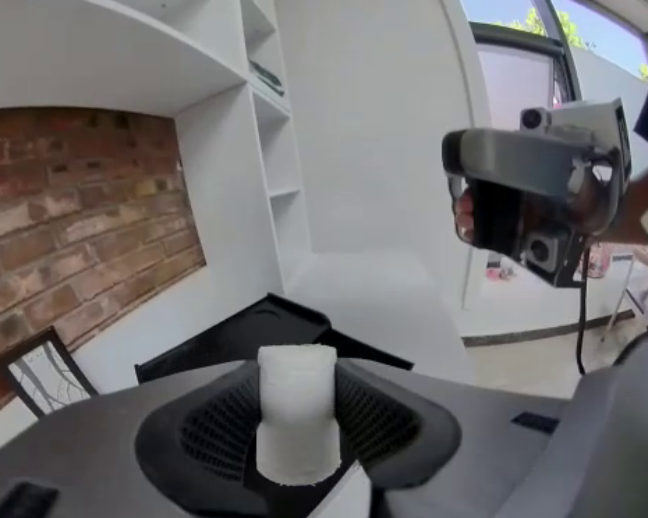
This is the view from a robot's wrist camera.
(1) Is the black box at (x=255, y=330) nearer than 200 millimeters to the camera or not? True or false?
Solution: False.
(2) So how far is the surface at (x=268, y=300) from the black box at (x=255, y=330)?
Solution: 80 millimeters.
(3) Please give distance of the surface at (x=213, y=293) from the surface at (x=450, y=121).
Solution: 1137 millimeters.
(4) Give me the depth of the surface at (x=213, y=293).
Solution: 467 millimeters.
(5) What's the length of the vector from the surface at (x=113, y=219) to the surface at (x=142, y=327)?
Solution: 263 millimeters.
